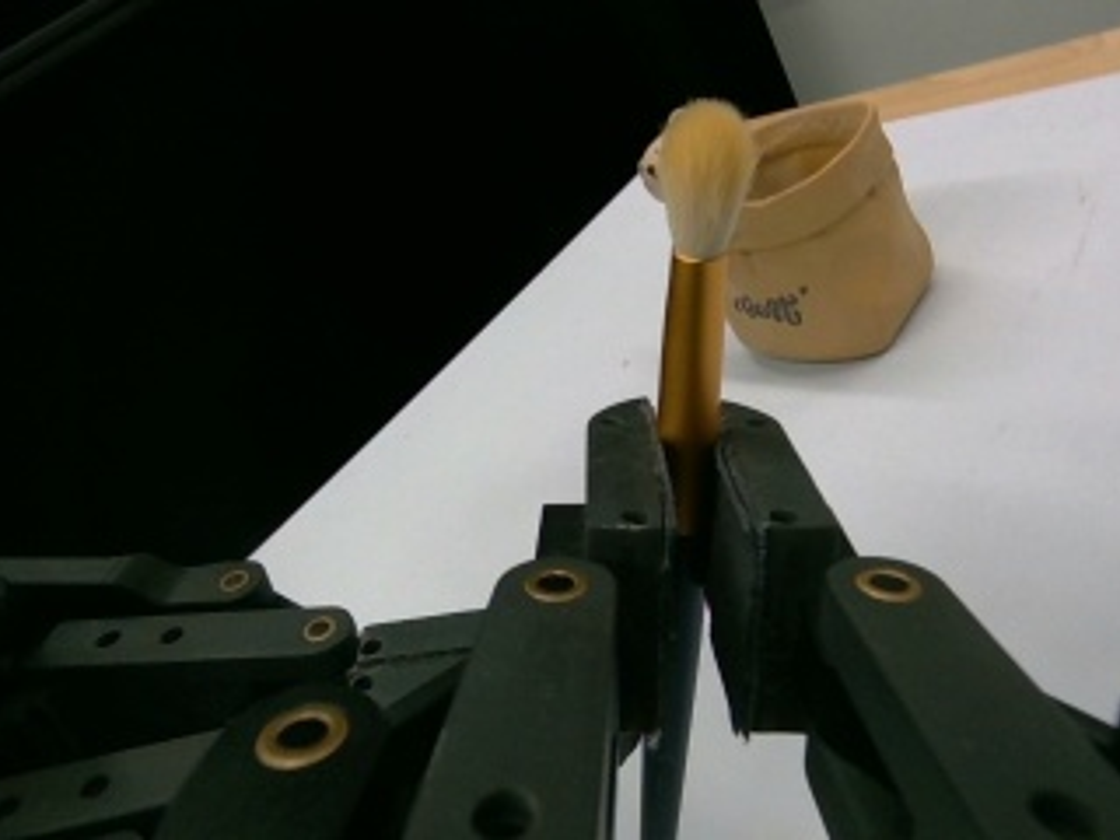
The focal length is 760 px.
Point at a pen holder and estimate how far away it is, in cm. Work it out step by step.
Pixel: (831, 246)
Endpoints: (829, 103), (829, 358)
Apparent size = 358 - 103 = 255 px
Real size ~ 9.6 cm
Distance = focal length * real size / apparent size = 760 * 9.6 / 255 = 28.6 cm
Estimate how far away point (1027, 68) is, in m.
0.430
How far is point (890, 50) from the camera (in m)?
1.387
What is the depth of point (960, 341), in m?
0.270
